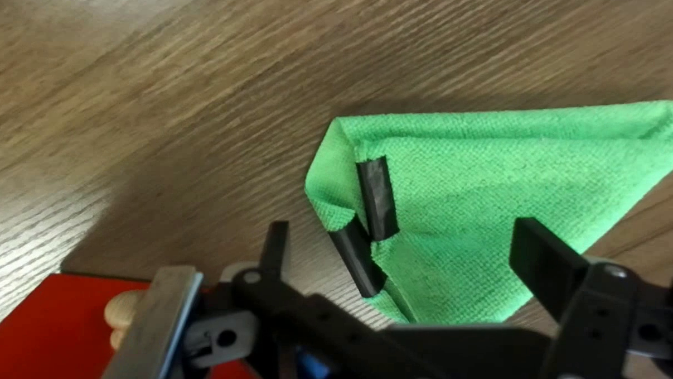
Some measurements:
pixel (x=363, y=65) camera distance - 19.4 cm.
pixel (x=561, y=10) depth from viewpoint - 19.2 cm.
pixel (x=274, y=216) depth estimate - 22.2 cm.
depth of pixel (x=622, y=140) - 19.4 cm.
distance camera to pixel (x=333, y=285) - 24.3 cm.
